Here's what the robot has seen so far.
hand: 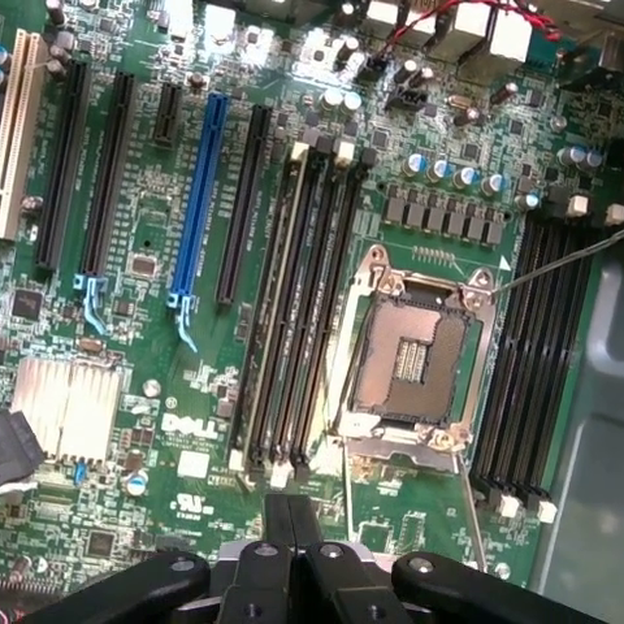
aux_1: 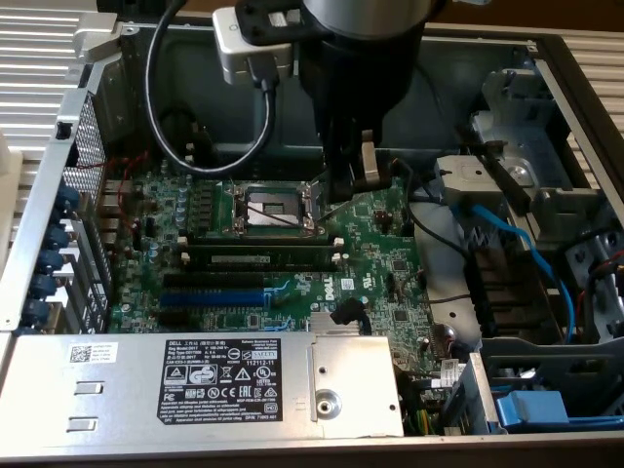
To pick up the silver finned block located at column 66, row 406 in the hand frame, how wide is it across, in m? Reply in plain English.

In reality, the silver finned block located at column 66, row 406 in the hand frame is 0.045 m wide.

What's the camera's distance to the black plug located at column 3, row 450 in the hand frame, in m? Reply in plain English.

In camera coordinates, the black plug located at column 3, row 450 in the hand frame has a depth of 0.173 m.

